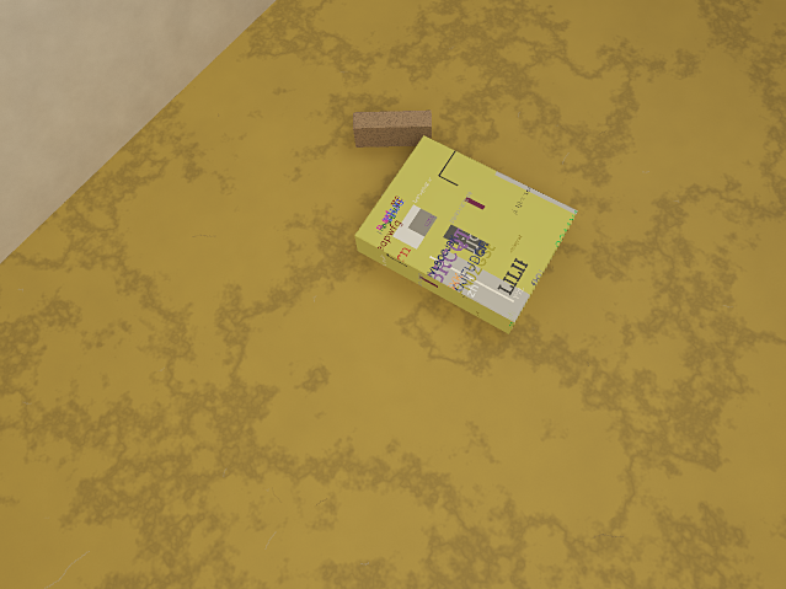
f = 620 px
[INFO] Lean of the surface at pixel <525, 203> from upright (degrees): 90
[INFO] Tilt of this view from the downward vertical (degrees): 21
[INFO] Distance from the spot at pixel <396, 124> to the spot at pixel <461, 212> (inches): 3.3
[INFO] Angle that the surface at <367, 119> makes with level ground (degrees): 1
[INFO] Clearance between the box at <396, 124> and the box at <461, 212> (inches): 0.3
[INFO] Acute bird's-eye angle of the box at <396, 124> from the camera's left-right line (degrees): 0
